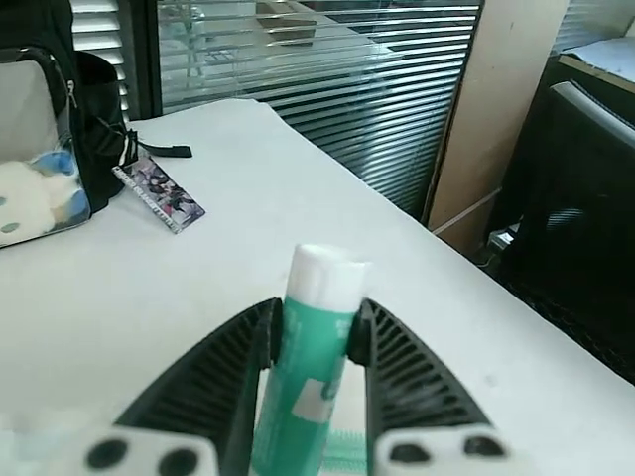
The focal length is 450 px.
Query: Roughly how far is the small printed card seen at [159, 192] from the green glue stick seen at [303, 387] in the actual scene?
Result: Looks like 42.0cm.
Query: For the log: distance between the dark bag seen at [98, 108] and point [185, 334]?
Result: ~24.4cm
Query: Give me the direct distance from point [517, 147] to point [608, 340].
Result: It comes to 103.5cm.
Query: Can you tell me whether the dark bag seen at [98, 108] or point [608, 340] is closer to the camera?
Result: Looks like the dark bag seen at [98, 108].
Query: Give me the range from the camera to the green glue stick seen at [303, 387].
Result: Close to 13.4cm.
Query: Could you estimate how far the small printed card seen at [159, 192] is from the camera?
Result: Approximately 50.0cm.
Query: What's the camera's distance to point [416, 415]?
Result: About 8.8cm from the camera.
